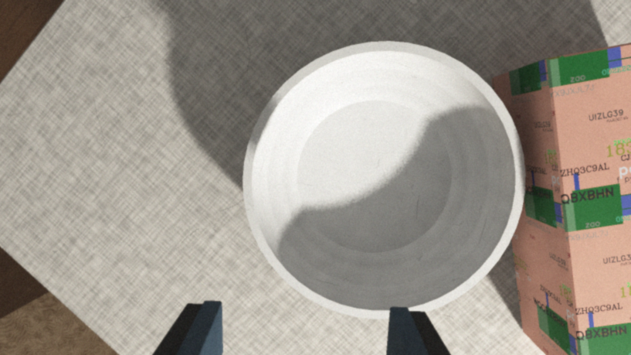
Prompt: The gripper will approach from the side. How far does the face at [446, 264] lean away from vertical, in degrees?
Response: 27 degrees

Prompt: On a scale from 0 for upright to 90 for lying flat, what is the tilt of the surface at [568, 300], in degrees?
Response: 1 degree

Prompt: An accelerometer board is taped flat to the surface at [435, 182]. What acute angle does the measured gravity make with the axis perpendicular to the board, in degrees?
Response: 0 degrees

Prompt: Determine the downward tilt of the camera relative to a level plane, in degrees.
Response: 84 degrees

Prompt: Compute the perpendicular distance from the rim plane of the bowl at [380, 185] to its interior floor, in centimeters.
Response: 3.2 centimeters

